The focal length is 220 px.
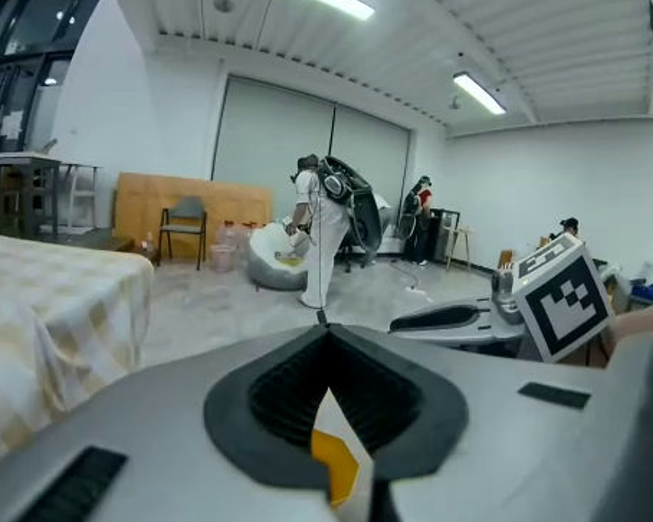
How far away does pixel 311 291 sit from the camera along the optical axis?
183.6 cm

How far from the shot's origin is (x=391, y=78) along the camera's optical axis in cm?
239.4

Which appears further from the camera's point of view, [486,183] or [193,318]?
[486,183]

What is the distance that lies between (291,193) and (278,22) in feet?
7.492

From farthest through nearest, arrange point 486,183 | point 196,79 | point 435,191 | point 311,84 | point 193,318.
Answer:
point 435,191 → point 486,183 → point 311,84 → point 196,79 → point 193,318

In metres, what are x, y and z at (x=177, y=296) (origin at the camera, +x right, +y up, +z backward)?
(-1.207, -0.338, -1.601)

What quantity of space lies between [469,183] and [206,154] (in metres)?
4.608

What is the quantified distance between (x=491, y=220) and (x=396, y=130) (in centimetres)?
247.5

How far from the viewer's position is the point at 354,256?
370.9cm

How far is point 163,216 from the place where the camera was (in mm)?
2022

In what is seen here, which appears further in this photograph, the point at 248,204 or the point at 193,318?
the point at 248,204

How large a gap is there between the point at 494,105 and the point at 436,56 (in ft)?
3.409

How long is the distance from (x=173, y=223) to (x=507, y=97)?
16.227 ft

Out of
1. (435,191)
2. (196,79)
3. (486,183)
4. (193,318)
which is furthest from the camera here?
(435,191)

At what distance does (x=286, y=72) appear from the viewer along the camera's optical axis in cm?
229.5

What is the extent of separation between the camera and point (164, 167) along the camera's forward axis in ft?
7.079

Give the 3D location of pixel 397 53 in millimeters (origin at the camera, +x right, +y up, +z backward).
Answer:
(903, 2458, -1823)

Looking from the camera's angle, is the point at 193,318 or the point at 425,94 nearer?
the point at 193,318

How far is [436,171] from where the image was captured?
3.996m

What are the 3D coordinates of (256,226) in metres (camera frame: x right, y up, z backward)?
(-0.882, 0.419, -2.641)

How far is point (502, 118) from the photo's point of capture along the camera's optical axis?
2692mm

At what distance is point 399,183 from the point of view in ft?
12.847

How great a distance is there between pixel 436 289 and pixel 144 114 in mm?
4318
